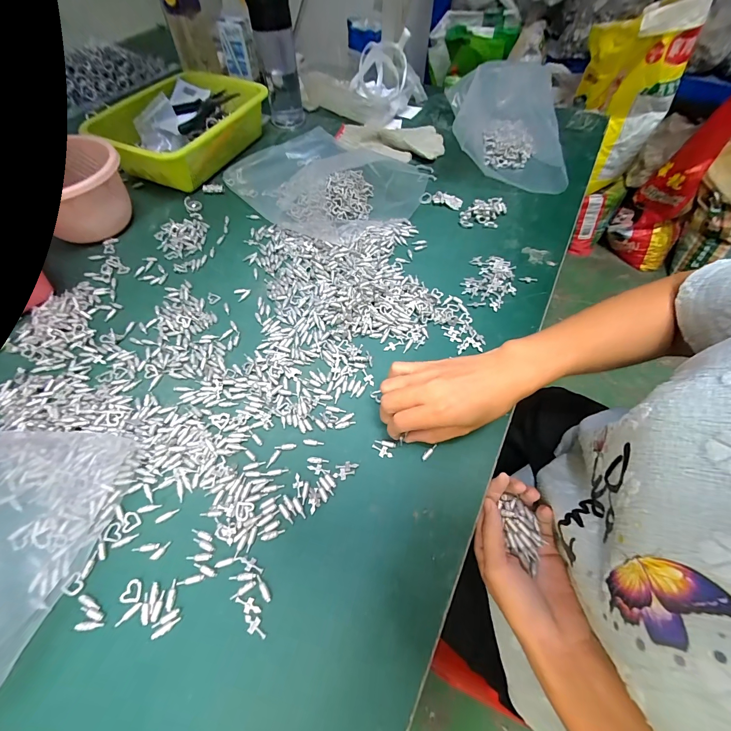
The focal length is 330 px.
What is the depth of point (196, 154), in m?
0.54
